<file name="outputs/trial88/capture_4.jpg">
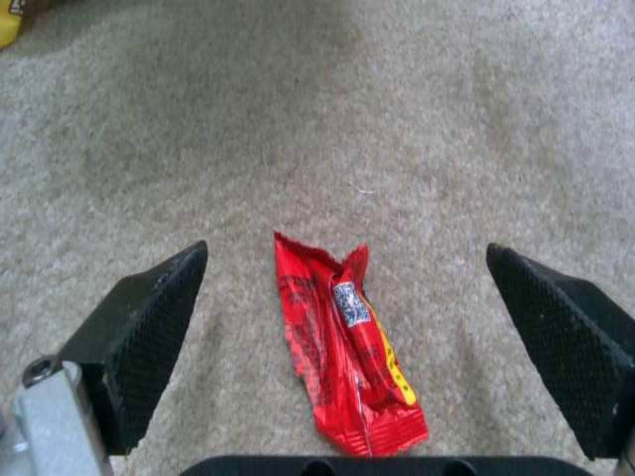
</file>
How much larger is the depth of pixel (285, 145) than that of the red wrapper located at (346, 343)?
66 millimetres.
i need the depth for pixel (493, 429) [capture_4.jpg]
144 millimetres.
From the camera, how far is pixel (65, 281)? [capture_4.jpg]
156 millimetres.
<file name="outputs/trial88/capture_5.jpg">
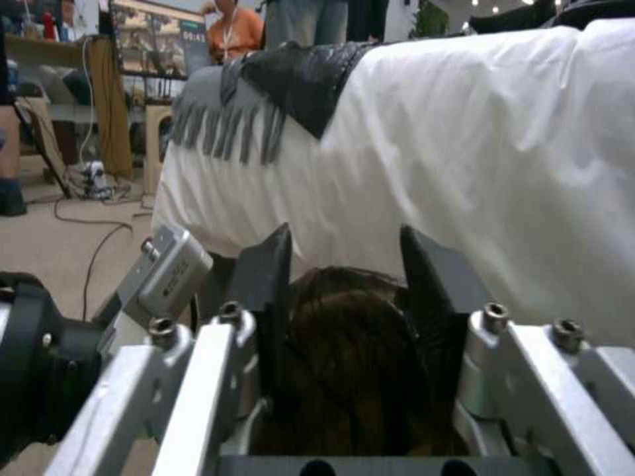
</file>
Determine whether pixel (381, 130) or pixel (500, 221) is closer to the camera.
Pixel (500, 221).
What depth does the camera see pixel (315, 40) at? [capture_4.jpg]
237 millimetres.
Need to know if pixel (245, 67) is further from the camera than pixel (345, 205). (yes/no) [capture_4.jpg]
Yes.
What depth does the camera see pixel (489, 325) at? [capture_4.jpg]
163 millimetres.
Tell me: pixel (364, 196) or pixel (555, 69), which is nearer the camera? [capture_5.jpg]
Pixel (555, 69).
